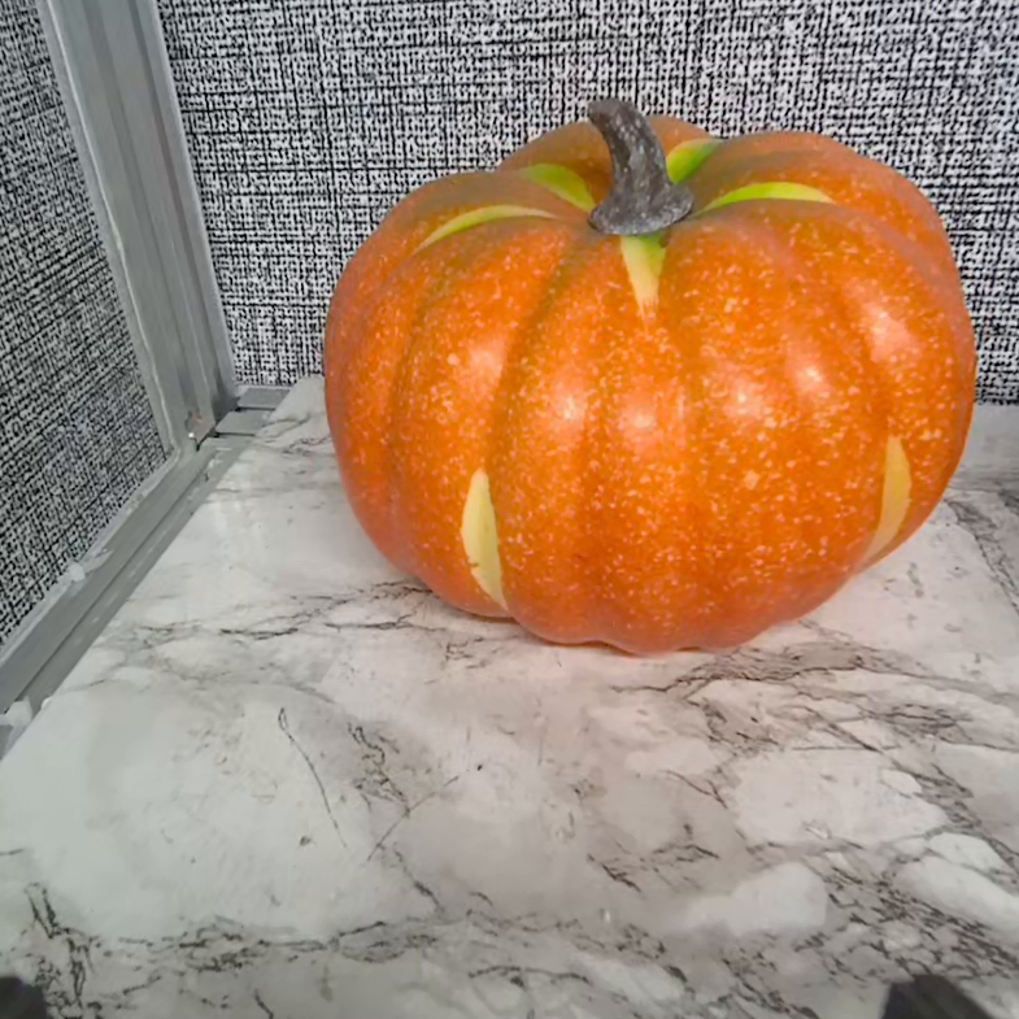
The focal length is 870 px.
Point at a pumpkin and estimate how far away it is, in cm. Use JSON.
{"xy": [648, 336], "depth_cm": 23.3}
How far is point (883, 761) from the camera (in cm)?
26.0
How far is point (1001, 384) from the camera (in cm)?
43.9
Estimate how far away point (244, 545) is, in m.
0.36
